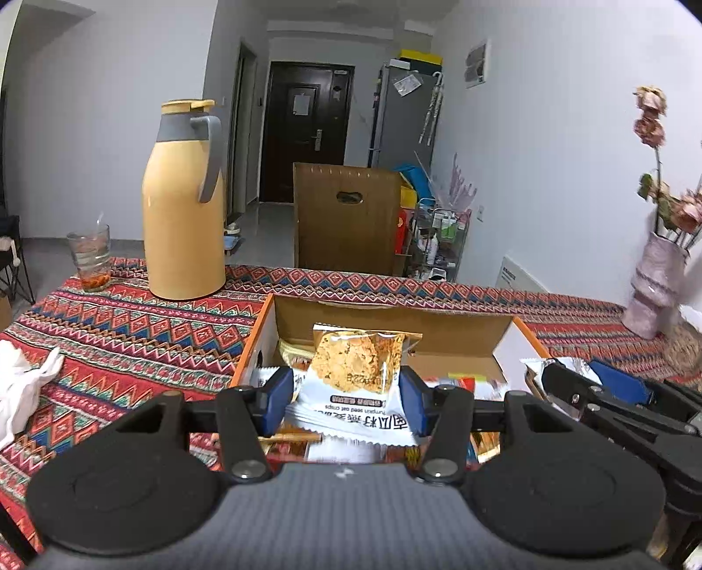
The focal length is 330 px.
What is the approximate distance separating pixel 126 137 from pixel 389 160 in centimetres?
234.4

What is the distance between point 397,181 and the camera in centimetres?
112.7

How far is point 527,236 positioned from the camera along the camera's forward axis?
4.320 feet

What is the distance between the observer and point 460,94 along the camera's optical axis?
2047 millimetres

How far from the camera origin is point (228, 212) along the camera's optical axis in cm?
339.9

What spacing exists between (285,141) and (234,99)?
1.404 metres

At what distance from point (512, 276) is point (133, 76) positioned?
10.178ft

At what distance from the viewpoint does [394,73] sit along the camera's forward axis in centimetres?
240.3

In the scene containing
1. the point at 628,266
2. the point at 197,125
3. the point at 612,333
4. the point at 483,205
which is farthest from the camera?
the point at 483,205

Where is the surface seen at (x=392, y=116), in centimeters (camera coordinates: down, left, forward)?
(-155.6, -40.7, 258.6)

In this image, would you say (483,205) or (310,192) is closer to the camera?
(310,192)

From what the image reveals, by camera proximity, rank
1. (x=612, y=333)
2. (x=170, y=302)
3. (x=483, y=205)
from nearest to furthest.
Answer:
(x=170, y=302), (x=612, y=333), (x=483, y=205)

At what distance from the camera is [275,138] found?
165.54 inches

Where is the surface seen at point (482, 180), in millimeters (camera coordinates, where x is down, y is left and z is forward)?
(-669, -817, 1759)

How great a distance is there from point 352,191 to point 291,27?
386.8 cm

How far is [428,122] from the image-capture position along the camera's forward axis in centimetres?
261.3

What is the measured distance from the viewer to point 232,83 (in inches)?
102.35

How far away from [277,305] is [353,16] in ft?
13.954

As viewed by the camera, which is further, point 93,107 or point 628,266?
point 93,107

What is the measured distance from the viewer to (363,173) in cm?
110.3

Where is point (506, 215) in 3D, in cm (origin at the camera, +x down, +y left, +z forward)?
(-39.4, -81.8, 150.6)

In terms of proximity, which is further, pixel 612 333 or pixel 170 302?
pixel 612 333

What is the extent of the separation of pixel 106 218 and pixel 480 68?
3.260 m
